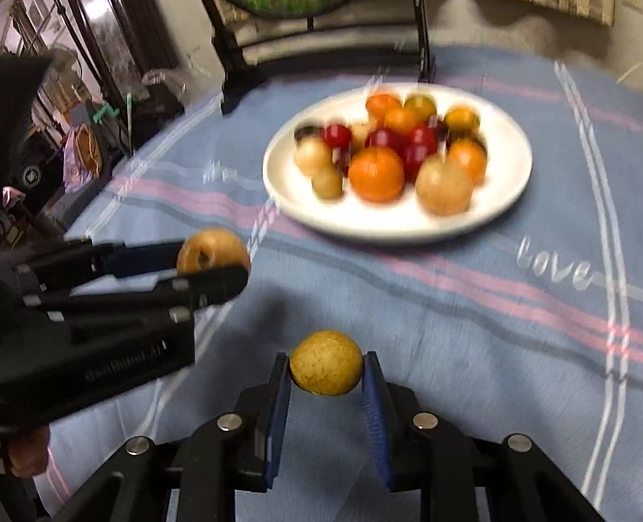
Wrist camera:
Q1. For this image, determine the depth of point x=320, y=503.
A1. 14.3 cm from the camera.

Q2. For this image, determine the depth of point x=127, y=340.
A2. 7.4 cm from the camera.

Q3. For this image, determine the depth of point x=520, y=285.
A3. 19.0 cm from the camera.

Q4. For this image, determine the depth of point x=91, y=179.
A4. 156.8 cm from the camera.

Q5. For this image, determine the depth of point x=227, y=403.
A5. 19.7 cm from the camera.

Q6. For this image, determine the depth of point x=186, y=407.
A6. 20.1 cm from the camera.

